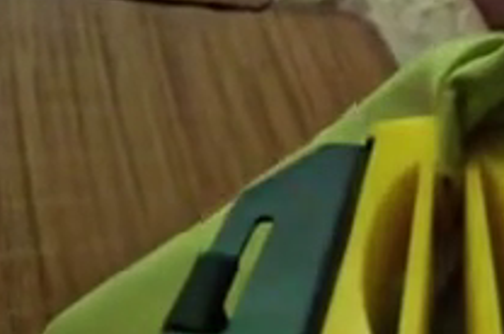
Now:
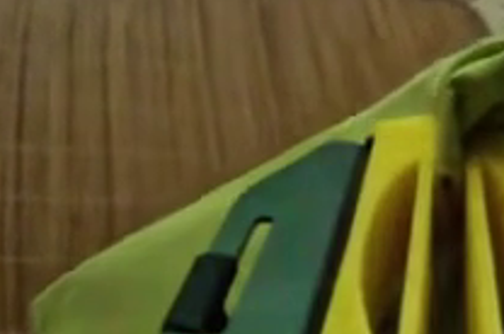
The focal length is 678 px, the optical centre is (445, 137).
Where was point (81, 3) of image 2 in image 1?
out of view
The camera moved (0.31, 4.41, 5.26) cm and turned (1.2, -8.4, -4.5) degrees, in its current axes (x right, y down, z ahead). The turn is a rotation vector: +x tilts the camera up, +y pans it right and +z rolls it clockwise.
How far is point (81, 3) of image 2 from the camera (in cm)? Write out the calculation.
In image 1: out of view, so can't triangulate
Depth by eye ≈ 86.7 cm
